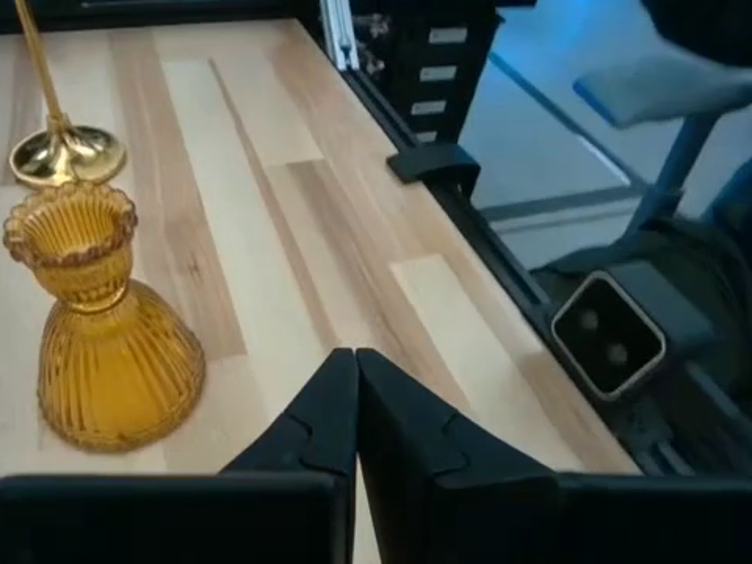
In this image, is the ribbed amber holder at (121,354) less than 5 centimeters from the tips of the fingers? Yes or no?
No.

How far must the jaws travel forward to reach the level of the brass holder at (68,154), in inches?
About 9.2 inches.

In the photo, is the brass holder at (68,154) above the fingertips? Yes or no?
Yes.

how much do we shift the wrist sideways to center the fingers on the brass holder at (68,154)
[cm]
Left 16.6 centimeters.

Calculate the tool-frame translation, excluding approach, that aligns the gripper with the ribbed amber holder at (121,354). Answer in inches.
Left 3.3 inches, down 1.4 inches.

